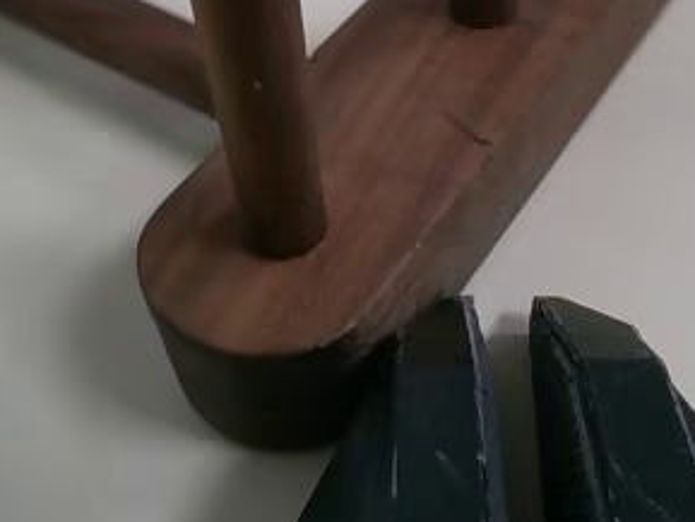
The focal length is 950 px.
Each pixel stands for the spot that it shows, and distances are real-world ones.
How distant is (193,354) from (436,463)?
1.10 inches

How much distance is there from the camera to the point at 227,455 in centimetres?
10.0

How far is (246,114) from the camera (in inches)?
3.11

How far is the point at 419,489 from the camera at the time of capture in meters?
0.066

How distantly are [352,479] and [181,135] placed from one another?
7.0cm

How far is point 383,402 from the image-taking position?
0.078 metres

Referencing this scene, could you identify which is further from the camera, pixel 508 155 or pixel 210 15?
pixel 508 155

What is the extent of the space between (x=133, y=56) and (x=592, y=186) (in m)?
0.061

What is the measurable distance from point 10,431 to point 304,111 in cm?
4.8

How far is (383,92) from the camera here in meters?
0.105

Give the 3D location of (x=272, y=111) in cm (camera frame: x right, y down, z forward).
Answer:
(-0.6, -1.2, 7.9)

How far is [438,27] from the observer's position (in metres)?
0.111

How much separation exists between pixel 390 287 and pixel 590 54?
0.046 m

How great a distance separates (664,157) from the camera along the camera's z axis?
12.5cm

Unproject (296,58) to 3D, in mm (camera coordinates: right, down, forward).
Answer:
(-4, -16, 78)

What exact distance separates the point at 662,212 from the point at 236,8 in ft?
0.229

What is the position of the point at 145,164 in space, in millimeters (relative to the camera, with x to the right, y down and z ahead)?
(-26, -12, 125)

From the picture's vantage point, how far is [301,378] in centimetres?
8.7

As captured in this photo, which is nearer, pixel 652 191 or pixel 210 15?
pixel 210 15

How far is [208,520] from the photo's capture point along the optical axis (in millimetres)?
96
